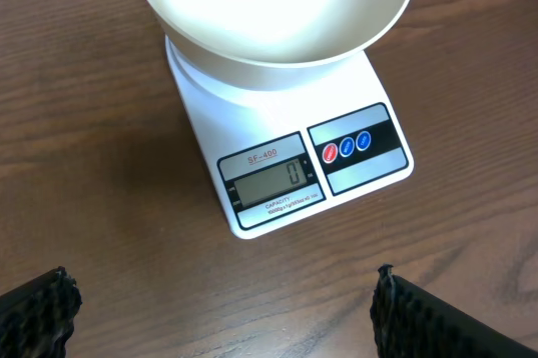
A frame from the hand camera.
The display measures 2 cm across.
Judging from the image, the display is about 5 cm long.
